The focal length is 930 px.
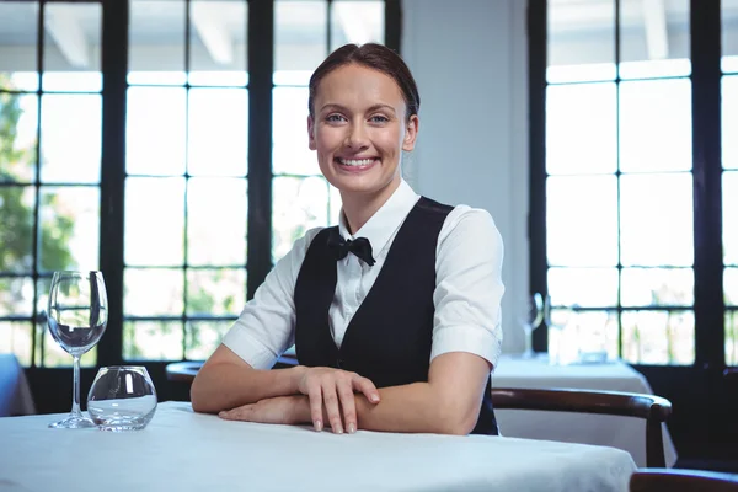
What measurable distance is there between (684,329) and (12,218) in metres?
8.46

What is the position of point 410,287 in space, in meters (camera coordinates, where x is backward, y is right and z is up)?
(-1.59, 0.07, -0.07)

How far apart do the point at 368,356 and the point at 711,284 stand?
11.1 ft

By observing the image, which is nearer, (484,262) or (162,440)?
(162,440)

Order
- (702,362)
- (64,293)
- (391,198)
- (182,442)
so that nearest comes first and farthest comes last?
(182,442) → (64,293) → (391,198) → (702,362)

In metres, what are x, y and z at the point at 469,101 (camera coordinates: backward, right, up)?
(-4.66, 0.50, 0.73)

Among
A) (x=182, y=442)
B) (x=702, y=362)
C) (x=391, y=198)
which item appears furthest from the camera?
(x=702, y=362)

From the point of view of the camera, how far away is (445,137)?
183 inches

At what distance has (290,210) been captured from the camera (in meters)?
4.77

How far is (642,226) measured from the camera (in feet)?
15.3

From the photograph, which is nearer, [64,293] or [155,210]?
[64,293]

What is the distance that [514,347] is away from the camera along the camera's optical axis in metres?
4.67

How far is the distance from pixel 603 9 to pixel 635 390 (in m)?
2.45

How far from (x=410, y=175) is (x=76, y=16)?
11.3 feet

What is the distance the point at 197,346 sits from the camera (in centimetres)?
479

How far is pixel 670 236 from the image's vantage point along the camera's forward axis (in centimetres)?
460

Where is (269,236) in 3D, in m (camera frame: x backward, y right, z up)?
(-4.73, -0.50, 0.05)

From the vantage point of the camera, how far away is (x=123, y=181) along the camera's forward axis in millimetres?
4746

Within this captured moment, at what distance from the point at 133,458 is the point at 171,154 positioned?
392cm

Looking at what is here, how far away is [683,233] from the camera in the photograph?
4.58 m

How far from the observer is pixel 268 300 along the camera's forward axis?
1.76m

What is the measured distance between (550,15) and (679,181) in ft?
3.54

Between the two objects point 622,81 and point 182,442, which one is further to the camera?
point 622,81
